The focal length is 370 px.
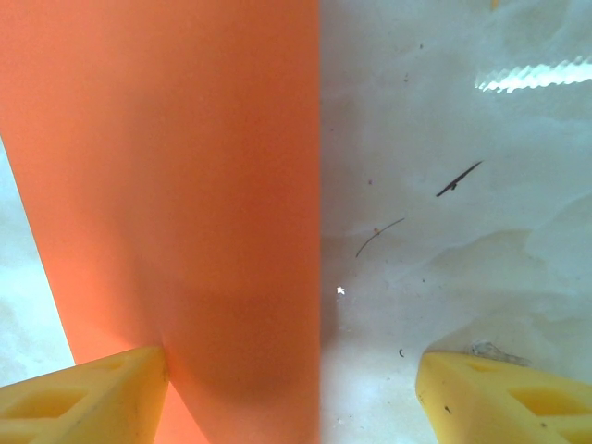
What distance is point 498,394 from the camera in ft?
0.214

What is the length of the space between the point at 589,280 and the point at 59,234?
5.09 inches

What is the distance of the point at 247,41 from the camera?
2.79 inches

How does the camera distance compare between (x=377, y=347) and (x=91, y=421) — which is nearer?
(x=91, y=421)

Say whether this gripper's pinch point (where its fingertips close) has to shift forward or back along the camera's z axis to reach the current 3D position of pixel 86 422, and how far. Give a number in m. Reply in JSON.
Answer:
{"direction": "back", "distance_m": 0.034}

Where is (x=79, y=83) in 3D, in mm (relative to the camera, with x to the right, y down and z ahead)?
(-50, -33, 83)

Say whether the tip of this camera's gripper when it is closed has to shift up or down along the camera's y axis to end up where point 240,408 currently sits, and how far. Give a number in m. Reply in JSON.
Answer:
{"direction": "down", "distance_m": 0.018}

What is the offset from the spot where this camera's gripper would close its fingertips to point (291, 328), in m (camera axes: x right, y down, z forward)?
(-0.002, -0.009, 0.001)

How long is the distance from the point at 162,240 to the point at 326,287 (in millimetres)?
43

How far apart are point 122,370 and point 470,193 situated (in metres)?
0.080

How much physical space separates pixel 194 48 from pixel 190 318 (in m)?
0.066

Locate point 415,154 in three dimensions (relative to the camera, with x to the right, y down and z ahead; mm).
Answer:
(24, -14, 72)

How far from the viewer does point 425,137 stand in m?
0.071

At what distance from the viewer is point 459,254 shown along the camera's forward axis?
0.078 metres

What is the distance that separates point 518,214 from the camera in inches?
2.84

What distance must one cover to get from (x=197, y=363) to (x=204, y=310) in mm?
19

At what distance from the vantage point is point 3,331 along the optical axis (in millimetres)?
124

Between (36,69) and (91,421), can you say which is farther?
(36,69)

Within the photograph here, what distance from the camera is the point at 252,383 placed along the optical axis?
10.1 cm

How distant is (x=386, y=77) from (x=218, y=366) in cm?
8.4

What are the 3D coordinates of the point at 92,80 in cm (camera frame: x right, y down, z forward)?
(-4.6, -3.3, 8.2)

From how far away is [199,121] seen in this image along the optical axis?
7.9cm

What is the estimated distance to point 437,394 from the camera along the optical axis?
0.086 metres

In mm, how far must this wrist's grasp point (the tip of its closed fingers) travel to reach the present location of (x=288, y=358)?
5

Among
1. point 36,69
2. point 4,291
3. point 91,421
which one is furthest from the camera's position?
point 4,291

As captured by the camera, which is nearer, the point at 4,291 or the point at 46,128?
the point at 46,128

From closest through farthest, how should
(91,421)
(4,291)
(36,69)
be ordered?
(91,421) < (36,69) < (4,291)
